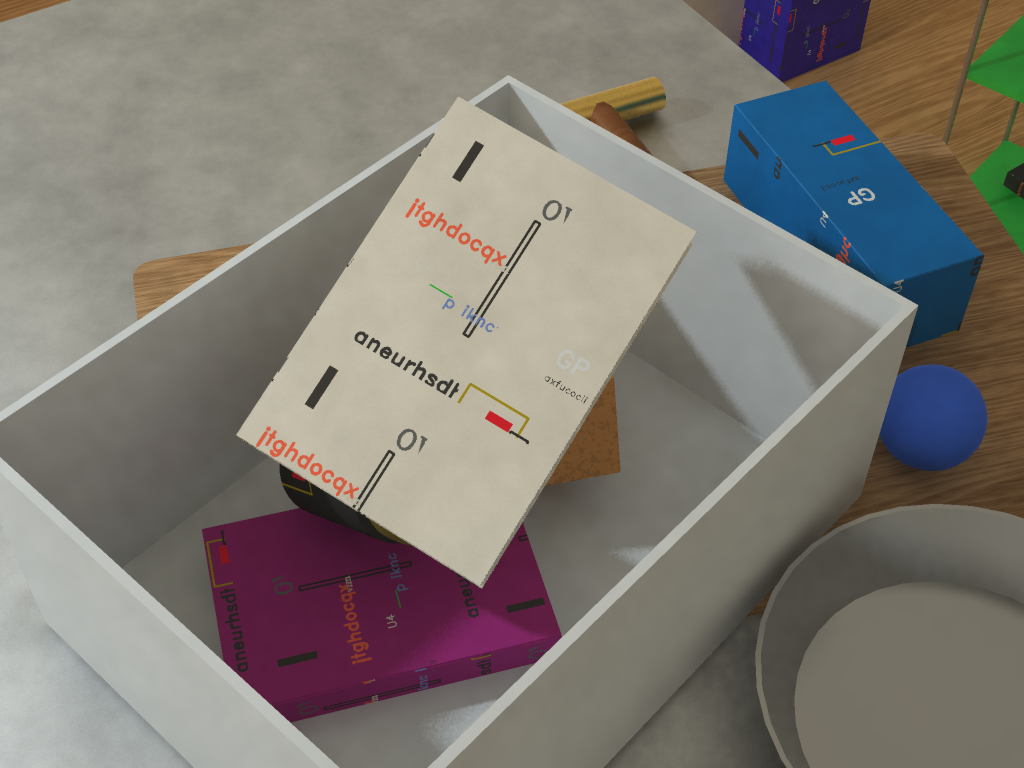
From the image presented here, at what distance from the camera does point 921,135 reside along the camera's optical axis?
3.741 feet

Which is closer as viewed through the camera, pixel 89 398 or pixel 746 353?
pixel 89 398

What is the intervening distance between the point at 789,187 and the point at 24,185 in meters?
0.573

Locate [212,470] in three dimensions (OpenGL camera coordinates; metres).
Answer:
(-0.183, -0.053, -0.884)

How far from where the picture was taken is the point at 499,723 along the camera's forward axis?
0.623 m

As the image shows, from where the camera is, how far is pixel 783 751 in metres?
0.745

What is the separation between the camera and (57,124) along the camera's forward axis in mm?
1152

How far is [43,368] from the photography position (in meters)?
0.980

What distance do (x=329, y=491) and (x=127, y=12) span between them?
2.248ft

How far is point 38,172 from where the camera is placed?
43.83 inches

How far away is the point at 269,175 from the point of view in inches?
43.76

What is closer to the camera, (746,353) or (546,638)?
(546,638)

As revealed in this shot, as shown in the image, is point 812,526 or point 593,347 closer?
point 593,347

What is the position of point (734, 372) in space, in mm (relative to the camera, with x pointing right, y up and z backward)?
(141, 7, -916)

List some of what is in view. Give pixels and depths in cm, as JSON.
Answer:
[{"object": "book", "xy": [364, 613], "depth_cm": 81.9}]

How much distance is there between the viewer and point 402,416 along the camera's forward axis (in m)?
0.740

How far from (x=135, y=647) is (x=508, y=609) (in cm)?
21.2

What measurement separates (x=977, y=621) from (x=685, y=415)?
222 millimetres
